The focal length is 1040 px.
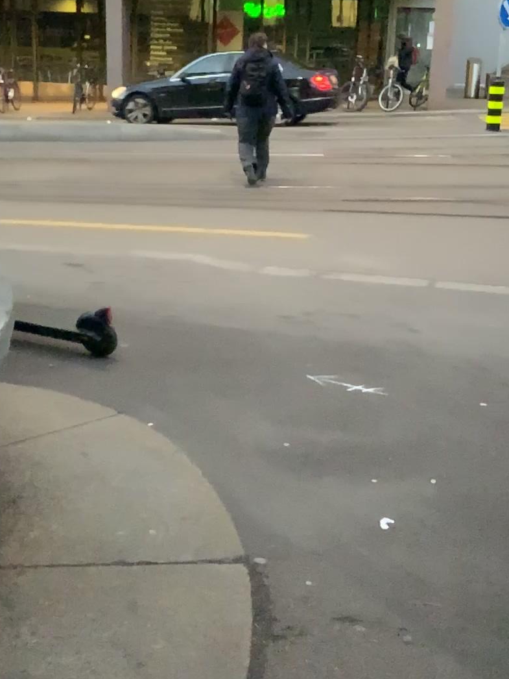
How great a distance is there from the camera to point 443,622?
2.92 metres

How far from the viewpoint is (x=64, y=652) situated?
2.70 meters

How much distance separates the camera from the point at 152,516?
11.5 ft

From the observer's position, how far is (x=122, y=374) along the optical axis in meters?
4.86

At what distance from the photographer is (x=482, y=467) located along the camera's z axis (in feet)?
12.8

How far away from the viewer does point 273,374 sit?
4908 mm

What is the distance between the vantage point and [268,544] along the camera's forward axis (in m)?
3.33
